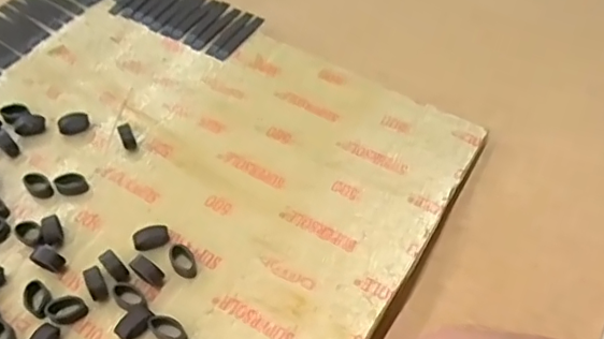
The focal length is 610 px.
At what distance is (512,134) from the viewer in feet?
1.504

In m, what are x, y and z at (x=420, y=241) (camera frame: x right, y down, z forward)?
(0.075, 0.046, 0.388)

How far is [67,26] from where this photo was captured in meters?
0.527

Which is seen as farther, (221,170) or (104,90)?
(104,90)

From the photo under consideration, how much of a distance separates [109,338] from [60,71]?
241 mm

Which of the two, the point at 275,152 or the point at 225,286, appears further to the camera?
the point at 275,152

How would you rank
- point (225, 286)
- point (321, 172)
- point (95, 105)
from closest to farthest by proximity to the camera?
point (225, 286)
point (321, 172)
point (95, 105)

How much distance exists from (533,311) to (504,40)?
0.859 ft

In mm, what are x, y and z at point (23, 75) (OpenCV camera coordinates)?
(-224, -76, 493)

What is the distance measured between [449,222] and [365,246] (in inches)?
2.57

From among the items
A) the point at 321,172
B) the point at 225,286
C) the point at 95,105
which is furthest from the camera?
the point at 95,105

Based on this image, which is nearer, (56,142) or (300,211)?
(300,211)

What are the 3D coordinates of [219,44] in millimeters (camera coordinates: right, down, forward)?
(-68, -103, 506)

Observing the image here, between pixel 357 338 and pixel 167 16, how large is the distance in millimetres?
325

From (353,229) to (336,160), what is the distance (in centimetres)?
6.0

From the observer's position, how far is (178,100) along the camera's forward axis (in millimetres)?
472

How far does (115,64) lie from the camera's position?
49.9cm

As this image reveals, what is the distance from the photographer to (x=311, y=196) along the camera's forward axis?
0.413 metres

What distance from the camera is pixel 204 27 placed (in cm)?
51.8

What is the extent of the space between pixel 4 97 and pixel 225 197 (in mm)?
206

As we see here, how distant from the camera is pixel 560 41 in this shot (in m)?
0.524

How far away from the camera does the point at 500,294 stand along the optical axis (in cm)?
38.3

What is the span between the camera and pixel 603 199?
42.3 centimetres
